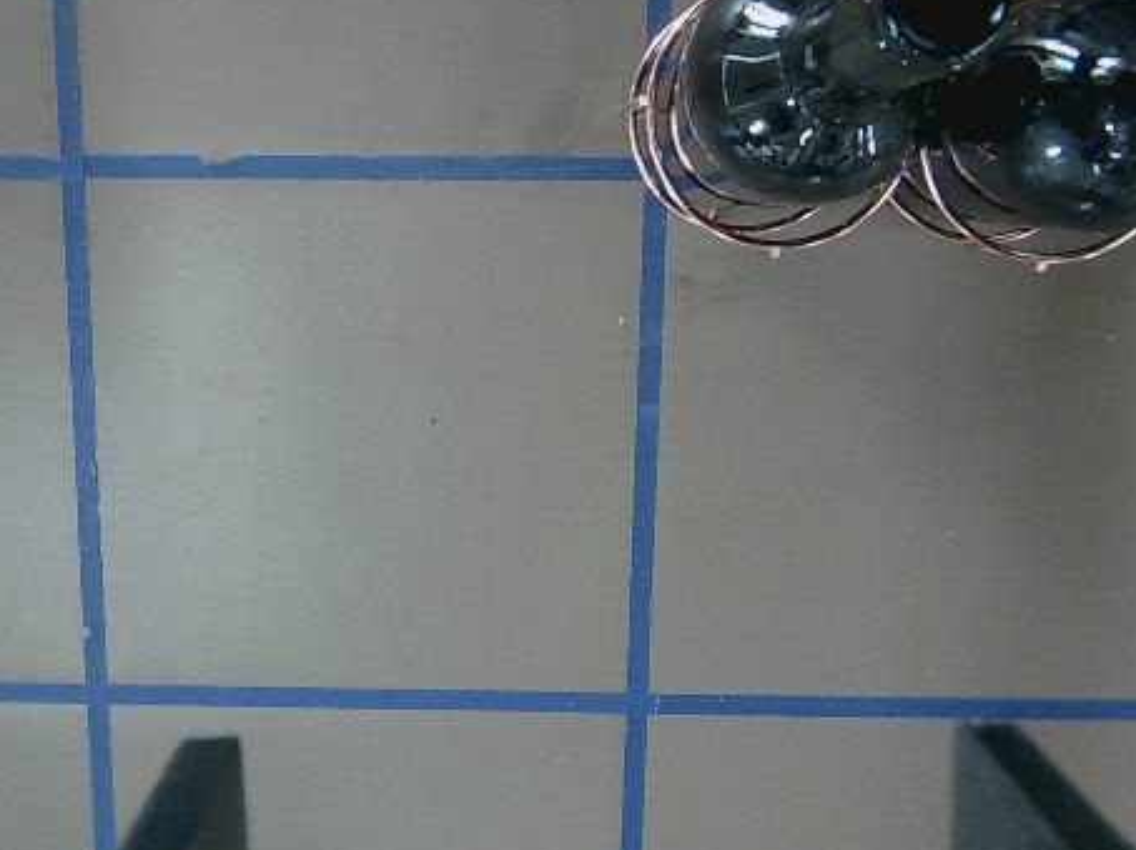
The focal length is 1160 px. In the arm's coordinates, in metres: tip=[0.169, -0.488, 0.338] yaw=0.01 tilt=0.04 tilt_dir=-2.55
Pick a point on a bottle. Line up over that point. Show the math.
Bottle: at (1104, 119)
Going straight down, the gripper lands at: (561, 371)
Offset right in the picture ~ 0.139 m
Offset up in the picture ~ 0.093 m
Picture right, in the arm's axes = (cos(yaw), sin(yaw)) = (cos(0.01), sin(0.01)) = (1.000, 0.010)
Picture up, in the arm's axes = (-sin(yaw), cos(yaw)) = (-0.010, 1.000)
Move = offset right * picture right + offset up * picture up = 0.139 * (1.000, 0.010) + 0.093 * (-0.010, 1.000) = (0.138, 0.094) m
Target = tip + move = (0.169, -0.488) + (0.138, 0.094) = (0.307, -0.394) m
Length of the move = sqrt(0.138**2 + 0.094**2) = 0.167 m
Lined up before the move (within 0.02 m)? 0.167 >= 0.02, so no
